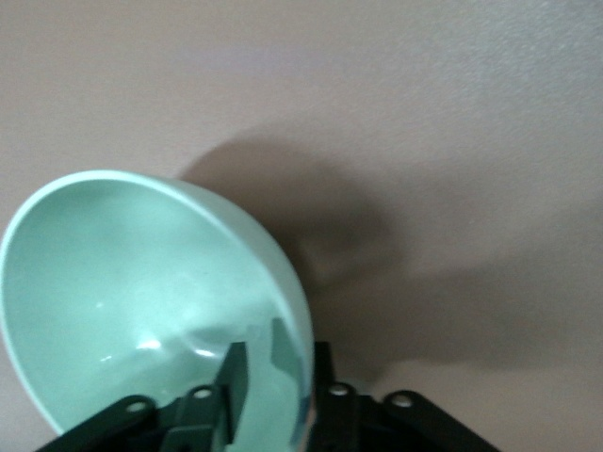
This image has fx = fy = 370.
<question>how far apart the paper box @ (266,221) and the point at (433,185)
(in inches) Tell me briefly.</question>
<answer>This photo doesn't show any paper box.</answer>
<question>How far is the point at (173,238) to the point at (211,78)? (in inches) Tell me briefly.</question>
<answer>That's roughly 2.9 inches.</answer>
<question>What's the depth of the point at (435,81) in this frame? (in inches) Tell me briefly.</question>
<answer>Estimated at 5.1 inches.</answer>
